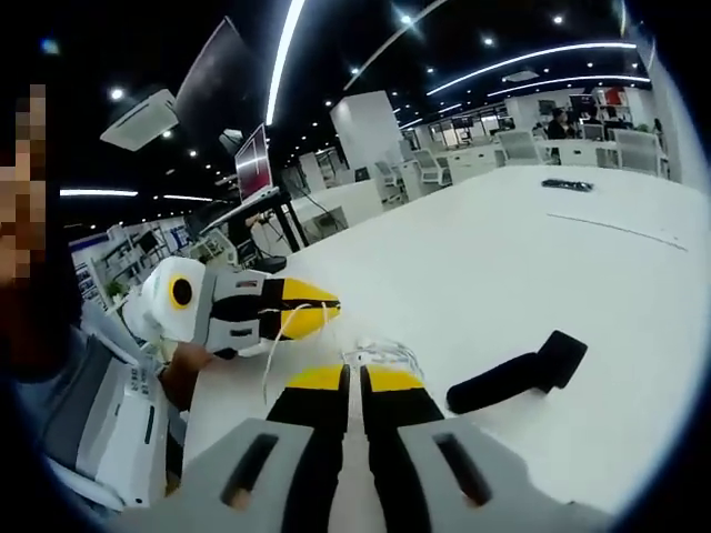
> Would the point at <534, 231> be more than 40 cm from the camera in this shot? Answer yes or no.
no
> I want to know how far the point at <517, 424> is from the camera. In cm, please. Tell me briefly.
Roughly 8.7 cm.
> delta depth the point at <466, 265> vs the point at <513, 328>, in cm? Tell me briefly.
Looks like 11.4 cm.
